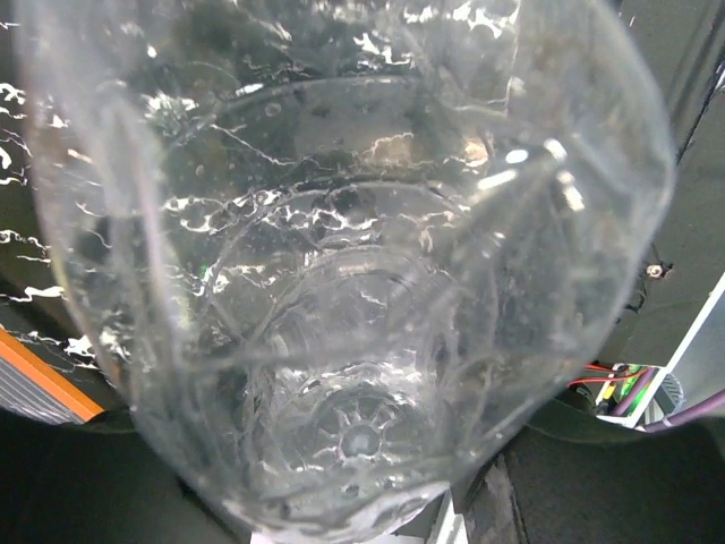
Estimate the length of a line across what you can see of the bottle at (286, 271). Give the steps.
Actual size ≈ 40.9 cm
Edge pixels: (56, 271), (636, 271)
Size in the image = 636 - 56 = 580 px
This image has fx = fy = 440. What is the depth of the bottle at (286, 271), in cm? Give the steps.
Depth = focal length * actual size / size in the image = 440 * 40.9 / 580 = 31.0 cm
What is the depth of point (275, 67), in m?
0.24
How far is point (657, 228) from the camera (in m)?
0.27
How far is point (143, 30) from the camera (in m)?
0.24
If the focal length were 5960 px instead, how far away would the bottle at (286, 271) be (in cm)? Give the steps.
Depth = focal length * actual size / size in the image = 5960 * 40.9 / 580 = 420.3 cm
